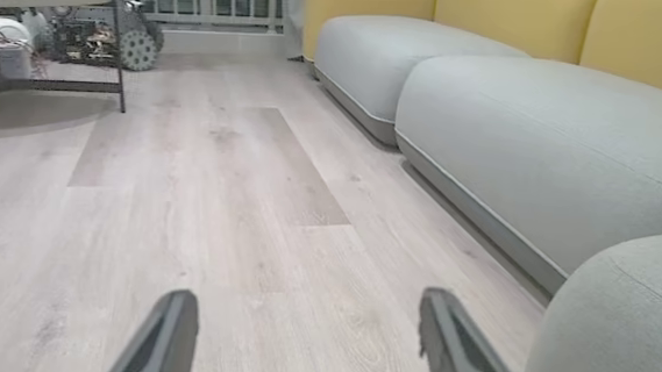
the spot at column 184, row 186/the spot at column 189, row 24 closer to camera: the spot at column 184, row 186
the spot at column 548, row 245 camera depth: 1.06 m
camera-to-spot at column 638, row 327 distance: 0.54 m
